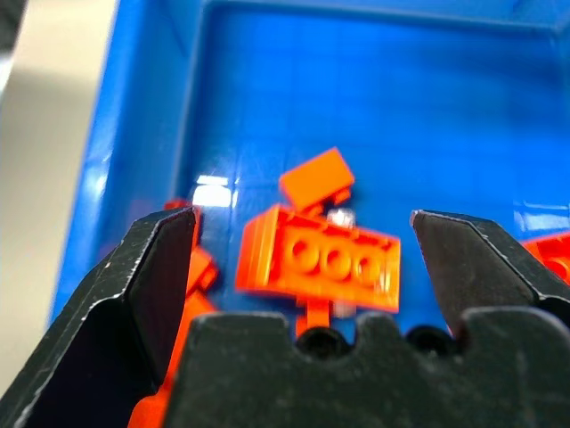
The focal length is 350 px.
Report the point-to-point distance between point column 142, row 267 and the flat three-stud block seen at column 335, row 264.
Straight-line distance, point column 142, row 267 to the flat three-stud block seen at column 335, row 264: 8.2 centimetres.

I need to know which of the flat three-stud block seen at column 335, row 264 and point column 231, row 141 is farther from the camera.
Of the flat three-stud block seen at column 335, row 264 and point column 231, row 141, the one with the larger depth is point column 231, row 141.

What's the distance to point column 214, row 77 from the camera position?
Seen from the camera, point column 214, row 77 lies at a depth of 18.1 centimetres.

From point column 98, row 297, how far is point column 85, row 259?
The 3D distance between point column 98, row 297 and point column 85, row 259 comes to 4.8 centimetres.

How distant is point column 207, row 259 from point column 231, row 14?
The 3D distance between point column 231, row 14 and point column 207, row 259 comes to 13.7 centimetres.

Which one is closer to the lens, point column 98, row 297 or point column 85, row 259, in this image?
Checking point column 98, row 297 against point column 85, row 259, the one with less depth is point column 98, row 297.

Of point column 231, row 14 and point column 207, row 259, which is a longer way from the camera?
For point column 231, row 14 versus point column 207, row 259, the deeper object is point column 231, row 14.

please estimate depth for point column 142, row 267
The camera's distance to point column 142, row 267 comes out to 6.4 centimetres.

